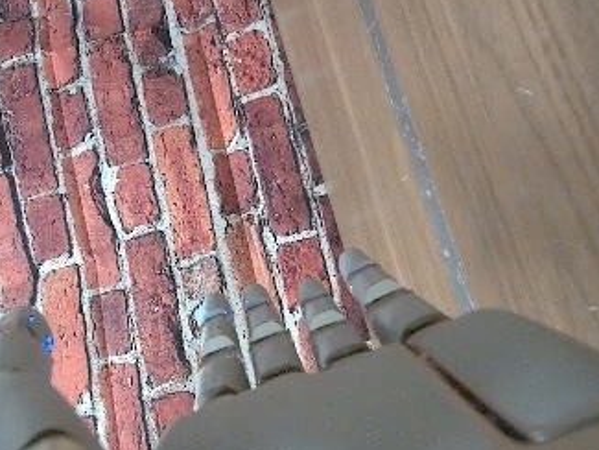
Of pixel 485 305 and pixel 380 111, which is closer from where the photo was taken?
pixel 485 305

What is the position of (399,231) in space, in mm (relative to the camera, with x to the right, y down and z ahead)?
(79, 7, 364)

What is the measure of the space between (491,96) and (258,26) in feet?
1.571

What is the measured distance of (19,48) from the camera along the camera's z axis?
59.1cm

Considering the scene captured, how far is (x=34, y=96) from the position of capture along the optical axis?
573mm

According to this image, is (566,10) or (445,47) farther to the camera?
(445,47)

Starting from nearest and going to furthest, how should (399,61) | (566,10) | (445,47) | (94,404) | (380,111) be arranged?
(566,10) → (445,47) → (399,61) → (380,111) → (94,404)

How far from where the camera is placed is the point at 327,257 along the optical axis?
0.555 meters

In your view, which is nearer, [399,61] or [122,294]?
[399,61]

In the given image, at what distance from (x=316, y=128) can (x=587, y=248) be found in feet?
1.310

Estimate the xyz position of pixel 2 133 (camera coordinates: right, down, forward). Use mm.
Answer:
(-438, -126, 554)

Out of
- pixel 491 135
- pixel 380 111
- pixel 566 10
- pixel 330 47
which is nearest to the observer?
pixel 566 10

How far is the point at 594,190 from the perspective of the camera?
0.174m

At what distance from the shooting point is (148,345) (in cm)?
51.3

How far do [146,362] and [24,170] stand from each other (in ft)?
1.038

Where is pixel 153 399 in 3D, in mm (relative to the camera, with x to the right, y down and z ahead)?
(-192, 211, 497)

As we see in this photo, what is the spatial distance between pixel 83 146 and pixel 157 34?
195 millimetres

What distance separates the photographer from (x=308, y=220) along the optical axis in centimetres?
56.6

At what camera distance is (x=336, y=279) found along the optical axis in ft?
1.796

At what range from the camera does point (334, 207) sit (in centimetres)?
55.4

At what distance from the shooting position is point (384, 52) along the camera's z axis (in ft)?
1.024

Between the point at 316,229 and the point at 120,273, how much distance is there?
10.88 inches

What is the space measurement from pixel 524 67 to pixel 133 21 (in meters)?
0.604
